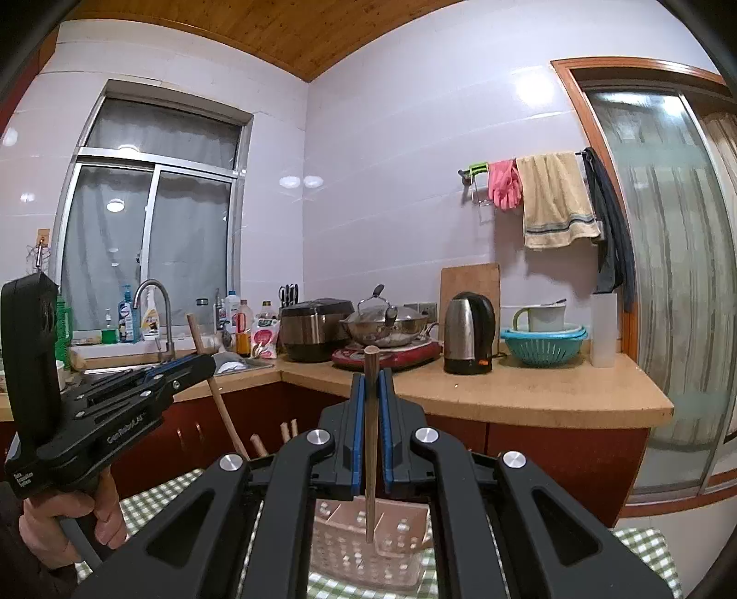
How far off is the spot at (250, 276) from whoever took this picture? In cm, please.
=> 148.6 cm
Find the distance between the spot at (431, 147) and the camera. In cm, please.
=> 118.0 cm
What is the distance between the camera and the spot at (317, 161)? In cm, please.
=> 169.2 cm
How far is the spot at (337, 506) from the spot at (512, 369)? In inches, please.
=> 25.4 in
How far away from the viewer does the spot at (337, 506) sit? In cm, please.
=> 32.5 cm
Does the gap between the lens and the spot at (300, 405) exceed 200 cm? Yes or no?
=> No
